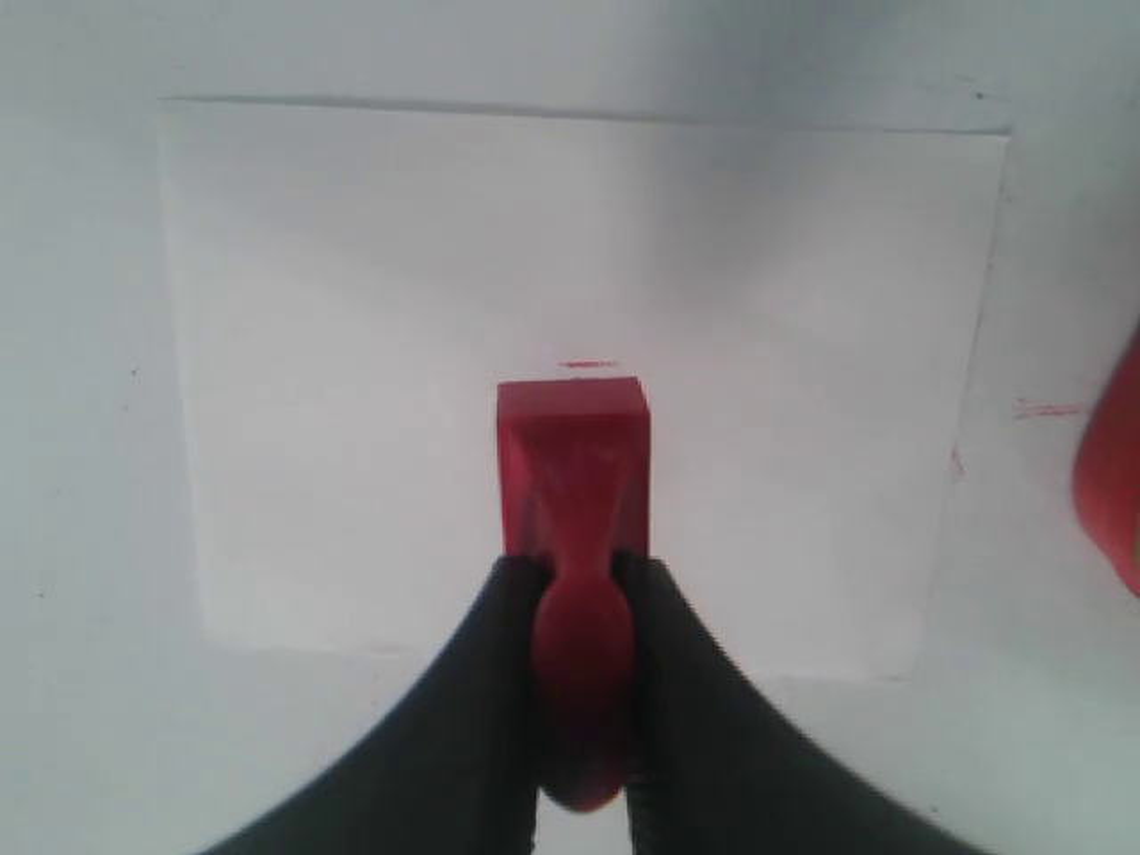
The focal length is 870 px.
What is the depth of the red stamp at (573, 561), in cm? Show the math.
Physical size ≈ 5.3 cm
Opposite edges: (573, 380), (573, 809)
Apparent size = 809 − 380 = 429 px
Distance from the camera = focal length × physical size / apparent size = 870 × 5.3 / 429 = 10.7 cm
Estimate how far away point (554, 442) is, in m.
0.108
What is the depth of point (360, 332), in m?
0.164
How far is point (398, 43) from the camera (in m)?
0.150
